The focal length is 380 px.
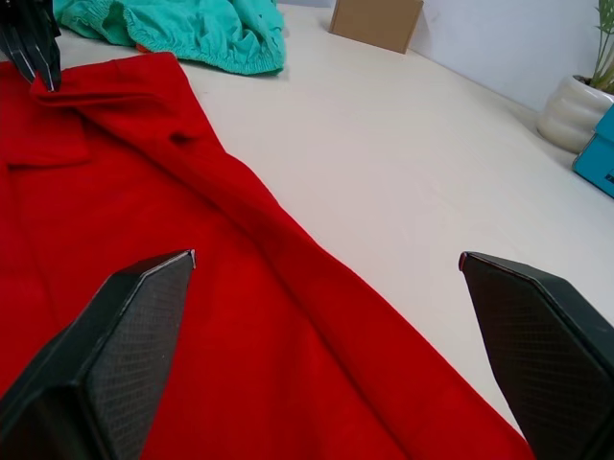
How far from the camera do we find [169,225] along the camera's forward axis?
8.64 inches

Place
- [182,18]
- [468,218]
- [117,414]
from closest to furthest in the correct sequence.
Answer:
1. [117,414]
2. [468,218]
3. [182,18]

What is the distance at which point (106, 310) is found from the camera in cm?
6.5

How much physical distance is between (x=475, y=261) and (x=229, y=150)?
236 millimetres

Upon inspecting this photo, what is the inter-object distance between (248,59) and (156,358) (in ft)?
1.443

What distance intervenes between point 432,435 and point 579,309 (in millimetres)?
116

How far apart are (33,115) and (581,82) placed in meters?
0.618

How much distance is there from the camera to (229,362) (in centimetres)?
16.6

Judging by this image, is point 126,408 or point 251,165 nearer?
point 126,408

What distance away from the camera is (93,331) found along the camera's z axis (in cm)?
6.1

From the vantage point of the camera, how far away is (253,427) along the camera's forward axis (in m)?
0.148

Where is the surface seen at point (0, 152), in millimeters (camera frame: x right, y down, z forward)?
(-189, -45, 228)

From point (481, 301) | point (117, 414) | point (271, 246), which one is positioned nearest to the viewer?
point (117, 414)

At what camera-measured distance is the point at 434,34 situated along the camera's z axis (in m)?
0.740

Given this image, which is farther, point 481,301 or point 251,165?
point 251,165

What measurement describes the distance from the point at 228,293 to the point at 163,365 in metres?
0.117

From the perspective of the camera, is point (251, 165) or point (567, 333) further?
point (251, 165)

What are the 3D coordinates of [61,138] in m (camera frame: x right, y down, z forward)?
(-0.167, -0.060, 0.253)

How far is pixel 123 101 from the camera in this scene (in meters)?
0.281

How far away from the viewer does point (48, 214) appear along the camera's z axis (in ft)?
0.677

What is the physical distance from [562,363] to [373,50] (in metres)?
0.733

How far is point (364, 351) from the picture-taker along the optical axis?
0.180 metres

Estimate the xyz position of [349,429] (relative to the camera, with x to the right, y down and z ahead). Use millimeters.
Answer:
(16, 83, 153)
